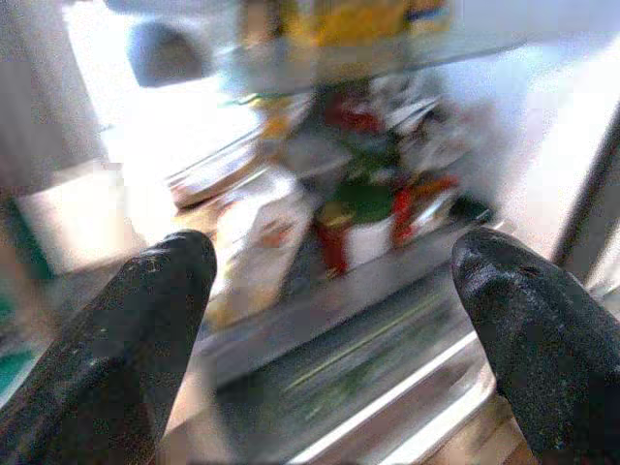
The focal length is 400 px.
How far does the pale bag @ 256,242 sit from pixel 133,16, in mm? 227 millimeters
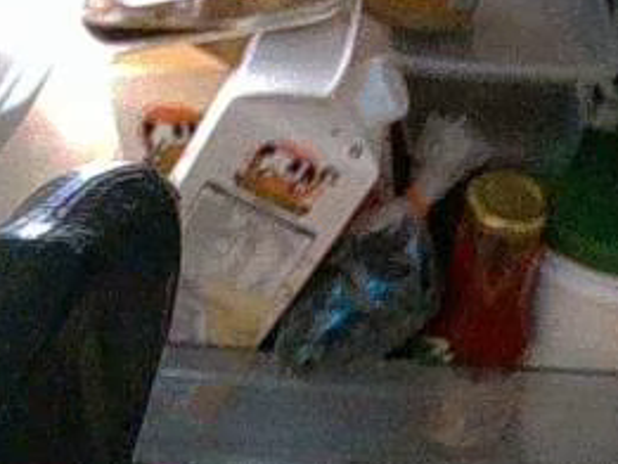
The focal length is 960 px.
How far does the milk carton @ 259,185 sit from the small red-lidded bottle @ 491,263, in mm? 111 millimeters
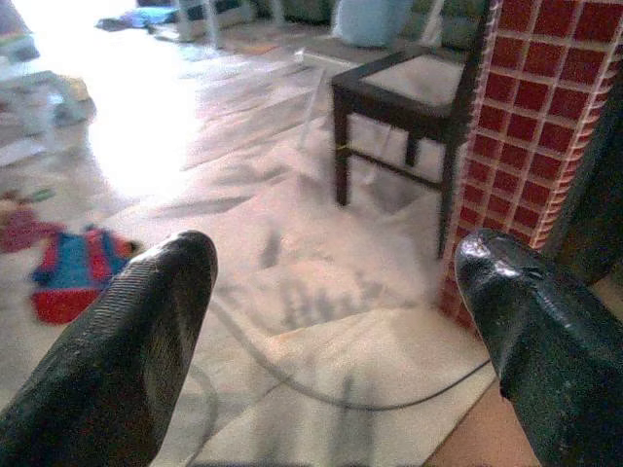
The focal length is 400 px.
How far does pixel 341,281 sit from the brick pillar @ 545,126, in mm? 594 millimeters
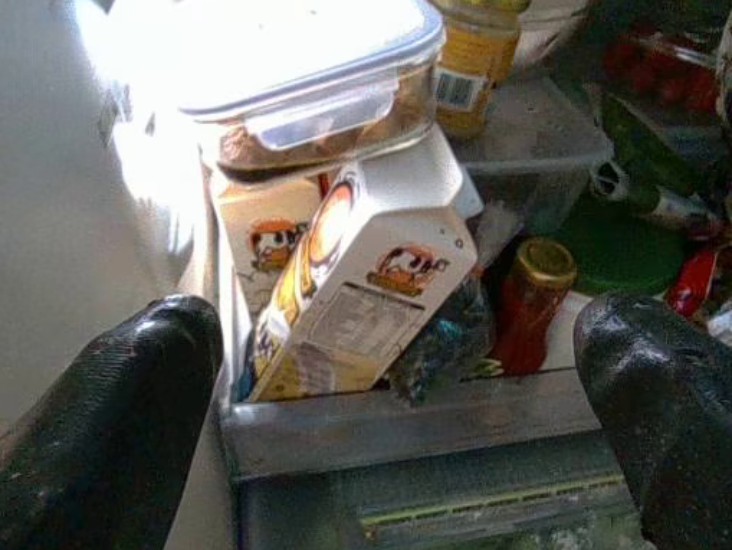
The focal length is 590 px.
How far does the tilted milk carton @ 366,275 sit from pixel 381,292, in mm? 15 millimeters
